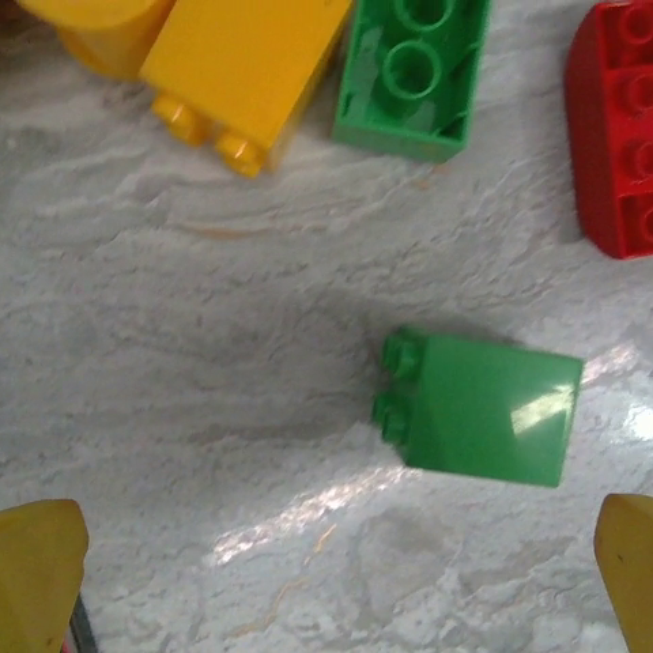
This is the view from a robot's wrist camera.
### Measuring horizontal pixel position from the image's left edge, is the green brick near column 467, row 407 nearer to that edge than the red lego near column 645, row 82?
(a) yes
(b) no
a

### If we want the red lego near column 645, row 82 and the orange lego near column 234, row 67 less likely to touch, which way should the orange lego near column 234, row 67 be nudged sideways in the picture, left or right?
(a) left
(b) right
a

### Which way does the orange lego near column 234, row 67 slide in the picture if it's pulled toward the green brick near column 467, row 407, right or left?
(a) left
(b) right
b

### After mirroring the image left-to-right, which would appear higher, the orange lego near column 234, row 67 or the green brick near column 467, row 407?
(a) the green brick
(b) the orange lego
b

